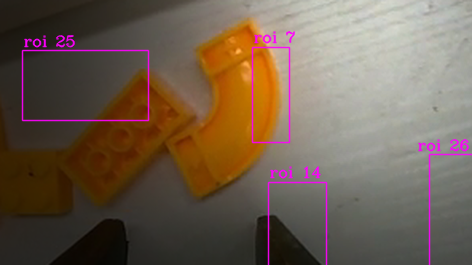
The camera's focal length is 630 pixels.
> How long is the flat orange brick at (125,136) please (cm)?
3 centimeters.
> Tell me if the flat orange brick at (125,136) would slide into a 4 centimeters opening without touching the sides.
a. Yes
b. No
a.
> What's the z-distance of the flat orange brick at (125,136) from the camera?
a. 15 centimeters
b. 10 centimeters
a.
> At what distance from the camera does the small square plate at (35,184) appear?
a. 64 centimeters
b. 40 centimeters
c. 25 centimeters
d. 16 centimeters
d.
